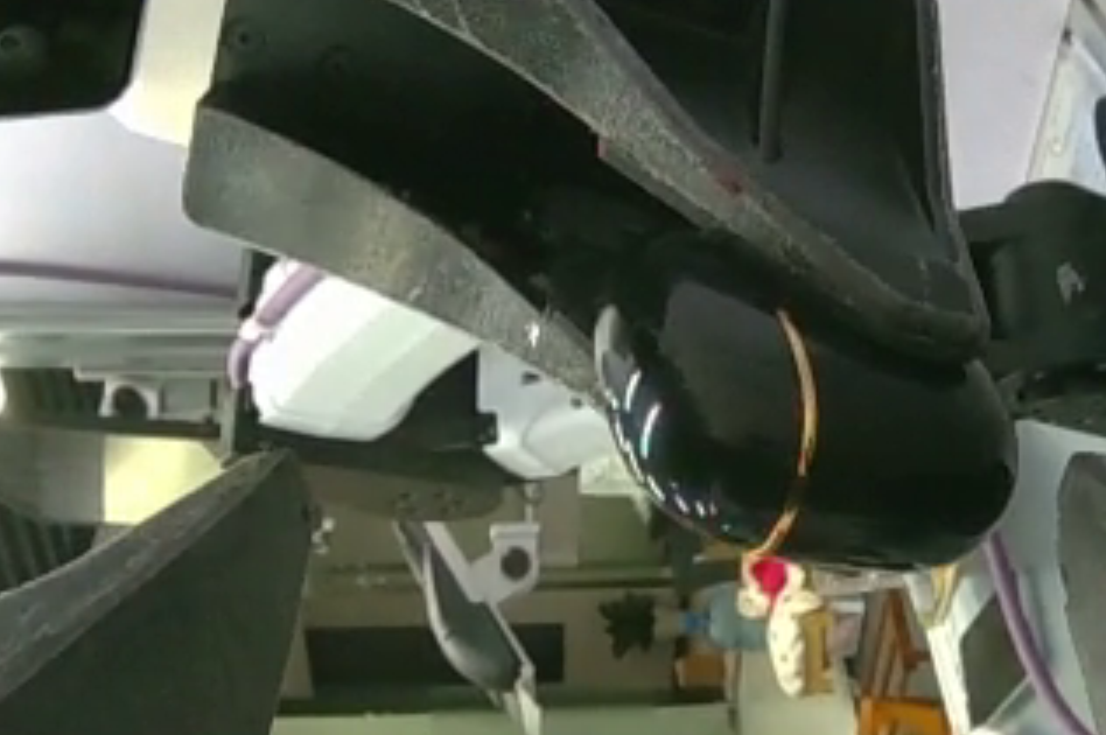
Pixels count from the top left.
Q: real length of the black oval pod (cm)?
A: Roughly 4.7 cm at its longest.
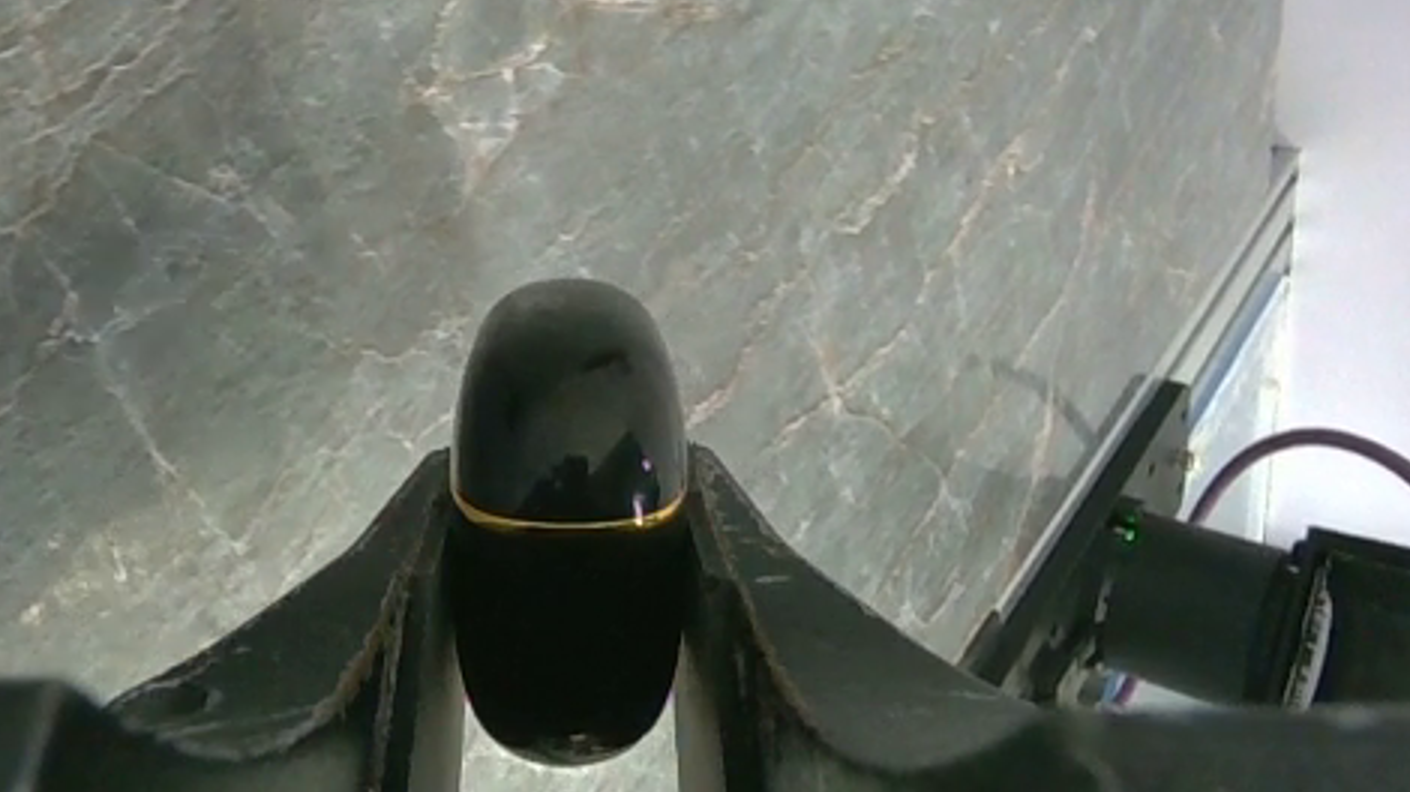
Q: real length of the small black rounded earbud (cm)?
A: Roughly 4.7 cm at its longest.
